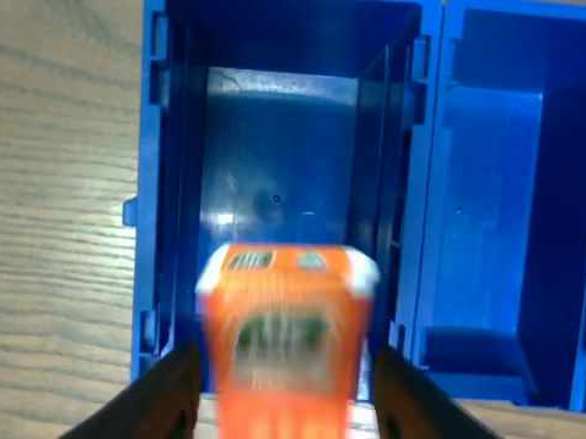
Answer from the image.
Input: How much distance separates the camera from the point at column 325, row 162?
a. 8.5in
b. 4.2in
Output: a
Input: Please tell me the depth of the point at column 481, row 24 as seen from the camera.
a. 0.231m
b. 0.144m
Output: b
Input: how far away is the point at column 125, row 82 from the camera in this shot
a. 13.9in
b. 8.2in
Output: b
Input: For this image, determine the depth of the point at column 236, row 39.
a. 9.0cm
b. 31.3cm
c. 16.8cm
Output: c
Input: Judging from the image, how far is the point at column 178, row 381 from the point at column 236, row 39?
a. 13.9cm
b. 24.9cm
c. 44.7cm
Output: a
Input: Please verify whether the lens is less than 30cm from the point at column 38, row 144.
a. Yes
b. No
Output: a
